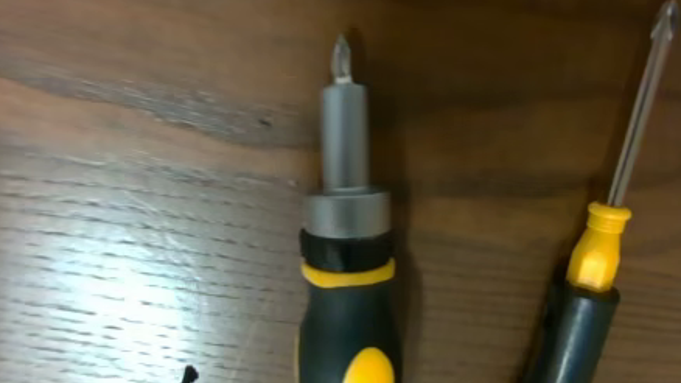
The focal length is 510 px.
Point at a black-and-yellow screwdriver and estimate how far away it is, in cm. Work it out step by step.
Location: (349, 358)
Endpoints: (303, 258), (392, 258)
Size in the image = 392 - 303 = 89 px
Physical size ≈ 2.3 cm
Depth = focal length · physical size / size in the image = 510 · 2.3 / 89 = 13.2 cm
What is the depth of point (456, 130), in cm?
13.7
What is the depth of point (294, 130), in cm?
13.6
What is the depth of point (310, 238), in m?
0.129
